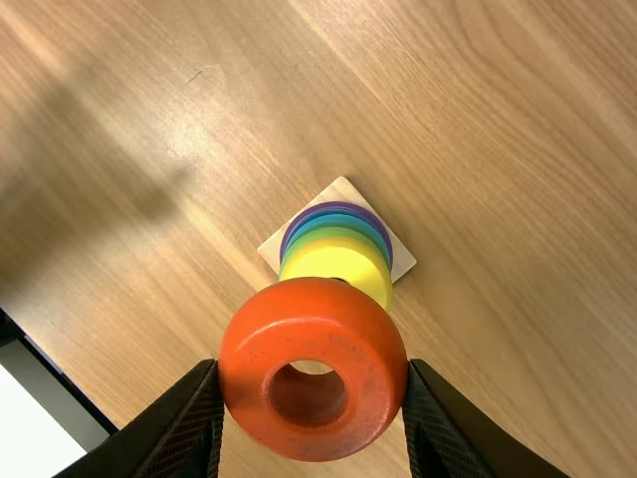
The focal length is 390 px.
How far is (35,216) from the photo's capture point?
31.2 centimetres

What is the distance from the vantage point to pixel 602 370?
0.299m

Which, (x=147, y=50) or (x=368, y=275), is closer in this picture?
(x=368, y=275)

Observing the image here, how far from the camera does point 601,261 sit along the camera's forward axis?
289mm

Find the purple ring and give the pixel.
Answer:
[284,246]

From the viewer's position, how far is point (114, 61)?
0.293 meters

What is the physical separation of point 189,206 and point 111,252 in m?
0.076

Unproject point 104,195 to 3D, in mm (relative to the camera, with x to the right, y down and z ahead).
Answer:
(-166, -36, 307)

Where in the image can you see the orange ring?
(314, 438)

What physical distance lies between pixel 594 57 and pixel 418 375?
0.997 ft

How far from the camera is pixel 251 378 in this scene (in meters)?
0.085

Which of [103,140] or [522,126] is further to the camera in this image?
[103,140]

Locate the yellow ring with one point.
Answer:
(343,261)

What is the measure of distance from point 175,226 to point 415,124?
0.200 meters

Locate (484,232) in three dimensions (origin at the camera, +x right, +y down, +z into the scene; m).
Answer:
(0.130, -0.006, 0.292)

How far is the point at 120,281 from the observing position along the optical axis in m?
0.315

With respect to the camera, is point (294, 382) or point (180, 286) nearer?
point (294, 382)

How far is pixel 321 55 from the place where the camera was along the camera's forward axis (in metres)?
0.283

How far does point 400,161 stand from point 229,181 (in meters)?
0.131

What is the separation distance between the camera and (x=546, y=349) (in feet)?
0.984
